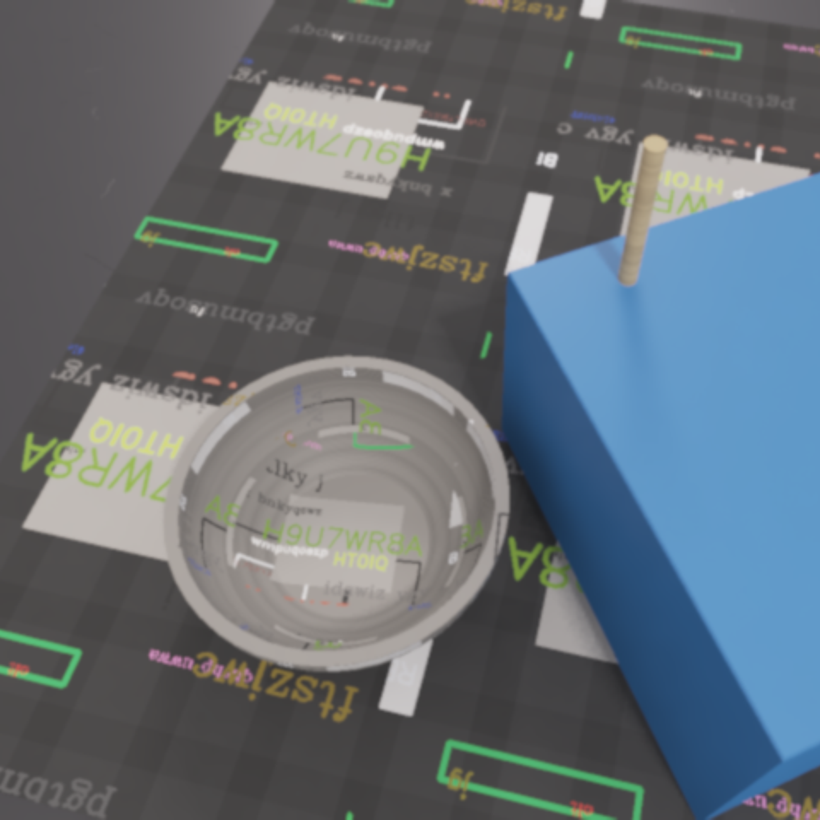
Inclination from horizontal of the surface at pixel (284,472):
43 degrees
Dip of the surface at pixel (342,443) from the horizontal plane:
44 degrees
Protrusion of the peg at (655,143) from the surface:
44 millimeters
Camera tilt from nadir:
33 degrees
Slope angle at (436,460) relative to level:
49 degrees
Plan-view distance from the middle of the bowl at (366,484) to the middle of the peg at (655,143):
86 millimeters
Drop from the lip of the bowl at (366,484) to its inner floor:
31 millimeters
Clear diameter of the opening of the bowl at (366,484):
86 millimeters
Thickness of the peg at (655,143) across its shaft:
5 millimeters
